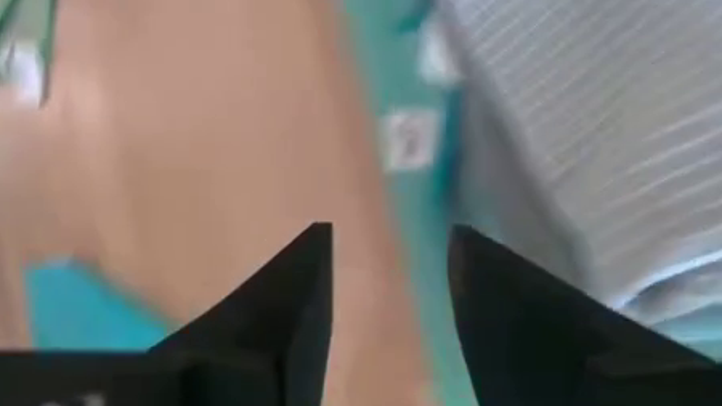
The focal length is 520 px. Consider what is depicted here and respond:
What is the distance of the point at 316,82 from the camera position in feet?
1.007

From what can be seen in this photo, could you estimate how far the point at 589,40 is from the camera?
0.204 metres

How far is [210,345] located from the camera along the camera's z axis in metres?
0.062

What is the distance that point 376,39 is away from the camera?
23.0 centimetres

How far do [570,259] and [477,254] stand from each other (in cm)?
12.3

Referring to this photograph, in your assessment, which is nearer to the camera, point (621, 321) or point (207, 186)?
point (621, 321)

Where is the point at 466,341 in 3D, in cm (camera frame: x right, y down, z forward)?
(1.9, 2.5, 9.7)

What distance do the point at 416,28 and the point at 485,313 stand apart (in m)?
0.177

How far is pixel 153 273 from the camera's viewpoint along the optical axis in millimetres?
378

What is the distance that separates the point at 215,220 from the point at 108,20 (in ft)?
0.599

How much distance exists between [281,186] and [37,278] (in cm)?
26.8

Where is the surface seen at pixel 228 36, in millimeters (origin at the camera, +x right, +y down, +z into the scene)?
(-87, -110, 333)

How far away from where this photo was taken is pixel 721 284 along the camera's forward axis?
0.201 metres

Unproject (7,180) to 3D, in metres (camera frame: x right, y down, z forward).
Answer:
(-0.318, -0.020, 0.453)

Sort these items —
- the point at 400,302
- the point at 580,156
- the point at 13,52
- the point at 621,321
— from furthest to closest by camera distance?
the point at 13,52 → the point at 400,302 → the point at 580,156 → the point at 621,321

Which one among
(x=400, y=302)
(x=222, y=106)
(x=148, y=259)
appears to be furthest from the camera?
(x=148, y=259)

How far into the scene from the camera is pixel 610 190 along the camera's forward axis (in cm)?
19.3

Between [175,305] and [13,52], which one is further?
[13,52]

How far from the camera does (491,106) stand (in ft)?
0.744

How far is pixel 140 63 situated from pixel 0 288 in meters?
0.264

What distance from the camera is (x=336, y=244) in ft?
1.012

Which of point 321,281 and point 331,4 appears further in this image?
point 331,4

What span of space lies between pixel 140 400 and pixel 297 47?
11.73 inches
